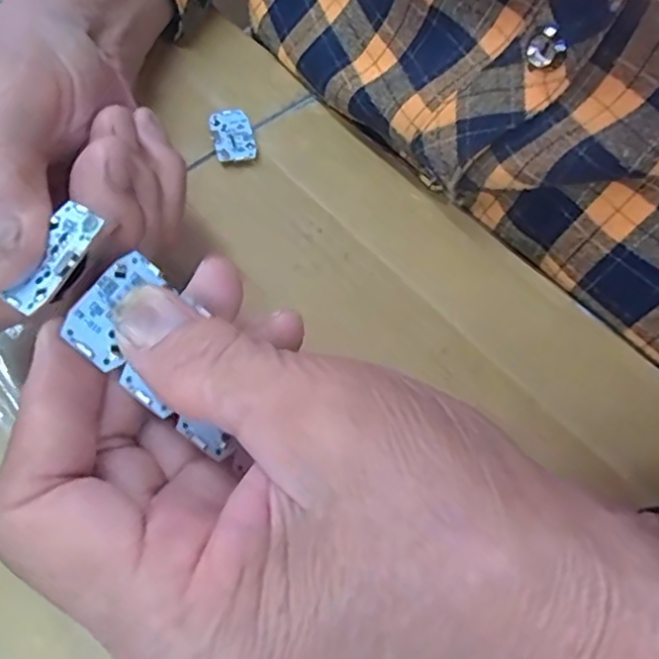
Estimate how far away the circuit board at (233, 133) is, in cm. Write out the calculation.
Endpoints: (226, 109), (239, 163)
Actual size ≈ 2.5 cm
Apparent size = √((239 - 226)² + (163 - 109)²) = 56 px
Focal length ≈ 610 px
Distance = focal length × actual size / apparent size = 610 × 2.5 / 56 = 27.2 cm
